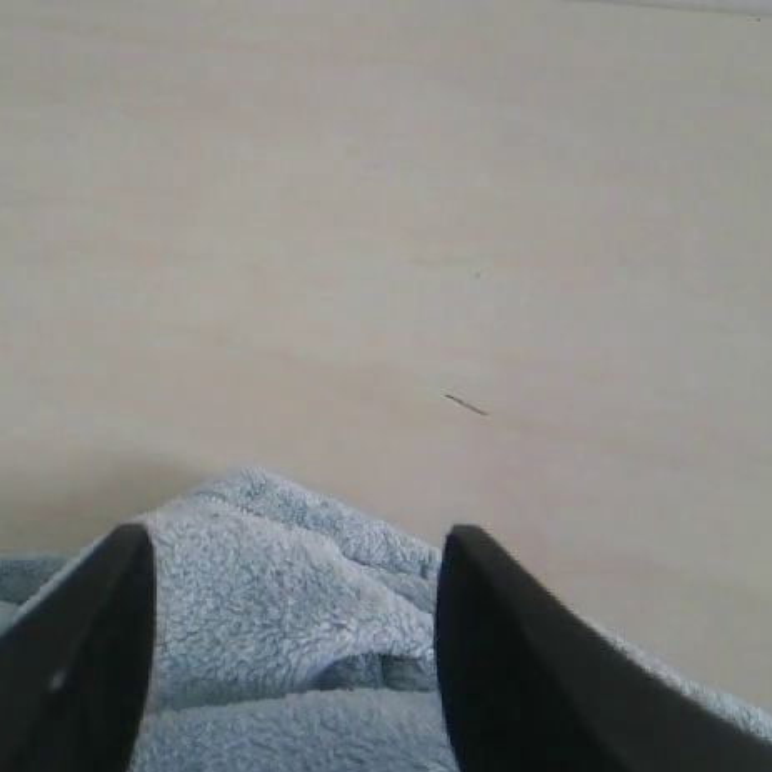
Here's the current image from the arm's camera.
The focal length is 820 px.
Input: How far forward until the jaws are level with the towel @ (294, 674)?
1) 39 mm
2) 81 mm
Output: 2
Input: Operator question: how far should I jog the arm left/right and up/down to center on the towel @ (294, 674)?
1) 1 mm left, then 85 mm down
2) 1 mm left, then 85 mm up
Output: 1
